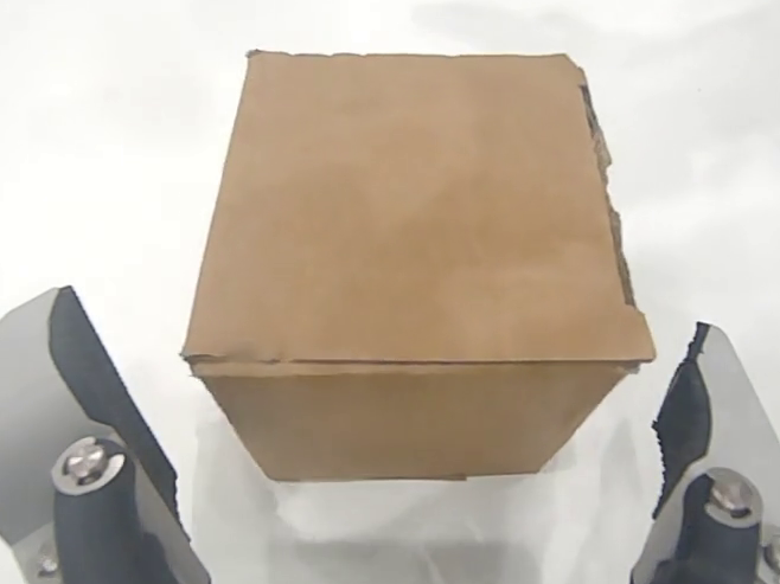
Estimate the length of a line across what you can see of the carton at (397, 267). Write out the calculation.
Real size ≈ 7.8 cm
Endpoints: (200, 265), (627, 270)
Apparent size = √((627 − 200)² + (270 − 265)²) = 427 px
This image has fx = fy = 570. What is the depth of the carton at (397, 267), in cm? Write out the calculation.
Depth = focal length × real size ÷ apparent size = 570 × 7.8 ÷ 427 = 10.4 cm
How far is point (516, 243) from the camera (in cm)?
10.6
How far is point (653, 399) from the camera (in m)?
0.18
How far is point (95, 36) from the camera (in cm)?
25.6
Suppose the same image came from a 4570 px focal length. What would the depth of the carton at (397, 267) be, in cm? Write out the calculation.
Depth = focal length × real size ÷ apparent size = 4570 × 7.8 ÷ 427 = 83.5 cm
